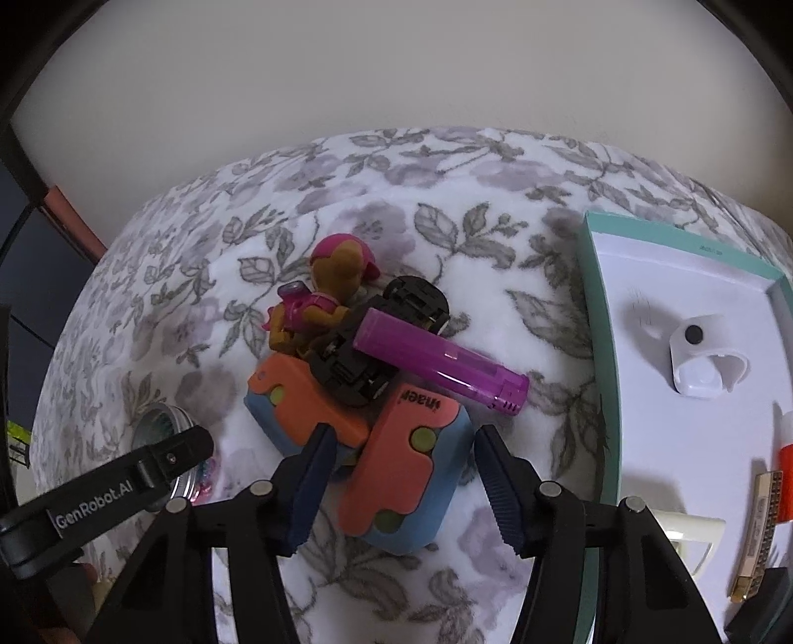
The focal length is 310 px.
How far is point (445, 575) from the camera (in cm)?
10.7
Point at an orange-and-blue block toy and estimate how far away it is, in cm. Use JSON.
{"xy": [406, 475], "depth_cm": 11.3}
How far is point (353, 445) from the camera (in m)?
0.124
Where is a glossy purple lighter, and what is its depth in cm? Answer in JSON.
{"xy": [386, 338], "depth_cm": 12.6}
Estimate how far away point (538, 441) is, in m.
0.125
